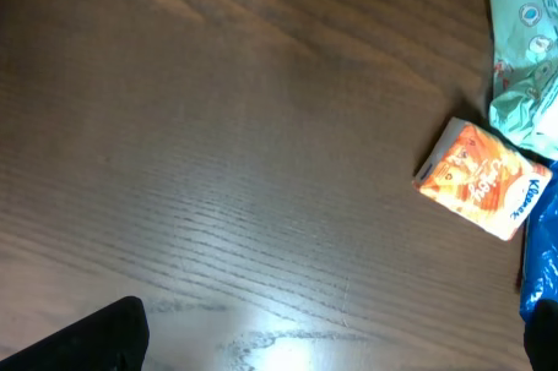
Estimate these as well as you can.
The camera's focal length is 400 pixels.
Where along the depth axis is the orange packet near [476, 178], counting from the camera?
247 millimetres
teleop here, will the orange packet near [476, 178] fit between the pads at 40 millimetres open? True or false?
false
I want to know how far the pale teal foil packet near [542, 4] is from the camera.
228 millimetres
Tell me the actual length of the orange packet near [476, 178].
73 millimetres
